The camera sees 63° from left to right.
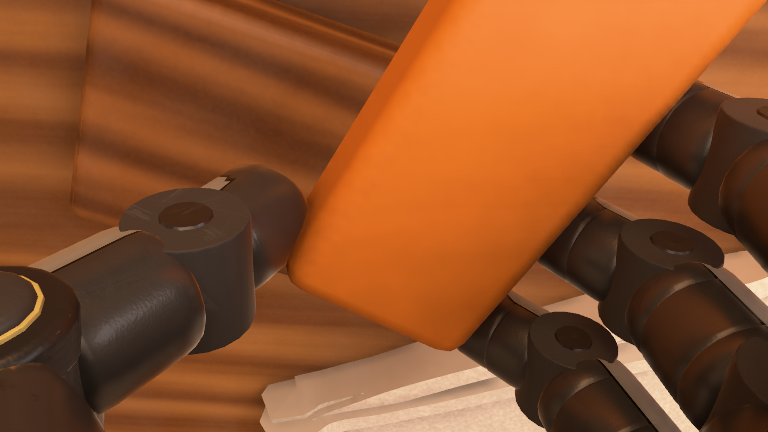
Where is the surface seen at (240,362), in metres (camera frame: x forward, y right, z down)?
(0.438, -0.099, 0.101)

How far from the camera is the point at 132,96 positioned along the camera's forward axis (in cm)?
28.9

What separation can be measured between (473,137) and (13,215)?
13.79 inches

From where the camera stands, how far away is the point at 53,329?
9.5 cm

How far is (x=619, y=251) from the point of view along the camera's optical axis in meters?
0.136

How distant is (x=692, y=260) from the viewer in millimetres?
130

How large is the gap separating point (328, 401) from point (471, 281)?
0.293 metres

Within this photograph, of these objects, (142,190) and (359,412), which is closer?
(142,190)

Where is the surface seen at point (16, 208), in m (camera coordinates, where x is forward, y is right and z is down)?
(0.378, -0.219, -0.004)

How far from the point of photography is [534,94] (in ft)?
0.398

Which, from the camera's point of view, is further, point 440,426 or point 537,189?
point 440,426

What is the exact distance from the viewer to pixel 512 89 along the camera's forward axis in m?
0.121

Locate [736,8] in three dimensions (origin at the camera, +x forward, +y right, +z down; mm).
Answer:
(113, 63, -37)

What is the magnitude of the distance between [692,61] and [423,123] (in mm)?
51

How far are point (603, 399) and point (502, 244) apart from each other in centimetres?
3.9

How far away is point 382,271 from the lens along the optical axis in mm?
143

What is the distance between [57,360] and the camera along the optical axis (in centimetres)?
9.5

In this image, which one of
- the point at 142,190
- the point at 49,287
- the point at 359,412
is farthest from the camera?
the point at 359,412

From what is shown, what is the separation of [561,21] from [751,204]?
0.045 meters

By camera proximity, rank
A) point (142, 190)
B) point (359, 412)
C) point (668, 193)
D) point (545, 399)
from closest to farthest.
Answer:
point (545, 399) < point (142, 190) < point (668, 193) < point (359, 412)

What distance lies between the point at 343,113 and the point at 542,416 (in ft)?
0.598

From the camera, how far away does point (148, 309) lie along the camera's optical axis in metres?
0.111

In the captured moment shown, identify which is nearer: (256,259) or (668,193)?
(256,259)
